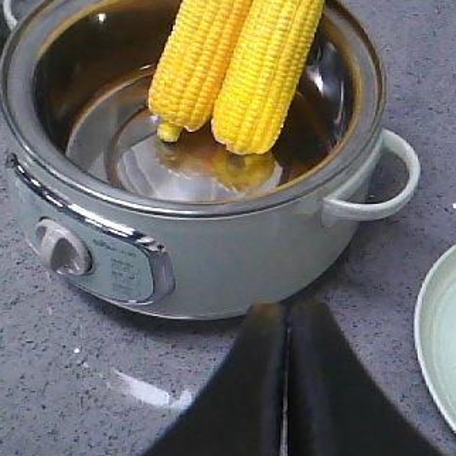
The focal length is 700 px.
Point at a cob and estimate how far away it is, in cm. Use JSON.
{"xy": [255, 97], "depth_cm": 46.3}
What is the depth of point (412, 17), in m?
0.716
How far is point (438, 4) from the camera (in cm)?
73.3
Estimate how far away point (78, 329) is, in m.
0.462
